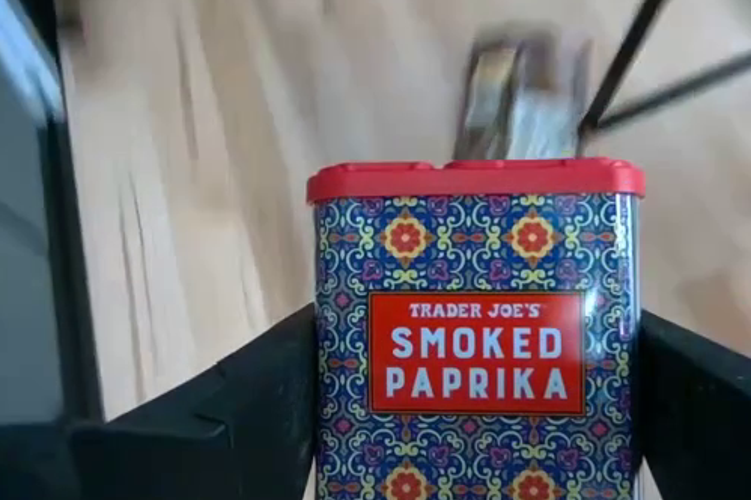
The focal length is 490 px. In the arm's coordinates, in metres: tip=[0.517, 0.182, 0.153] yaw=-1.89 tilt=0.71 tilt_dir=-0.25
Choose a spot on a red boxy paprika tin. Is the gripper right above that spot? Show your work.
Red boxy paprika tin: pixel (479, 310)
Where the gripper would land: (472, 323)
Offset right in the picture: about 0.000 m
Offset up in the picture: about -0.003 m
Picture right, in the arm's axes = (cos(yaw), sin(yaw)) = (cos(-1.89), sin(-1.89)) = (-0.314, -0.949)
Picture up, in the arm's axes = (-sin(yaw), cos(yaw)) = (0.949, -0.314)
Move = offset right * picture right + offset up * picture up = 0.000 * (-0.314, -0.949) + (-0.003) * (0.949, -0.314) = (-0.003, 0.001) m
Goal = tip + move = (0.517, 0.182) + (-0.003, 0.001) = (0.514, 0.183) m
Distance to move = sqrt((-0.003)^2 + 0.001^2) = 0.003 m
Lined up (within 0.02 m)? 0.003 < 0.02, so yes
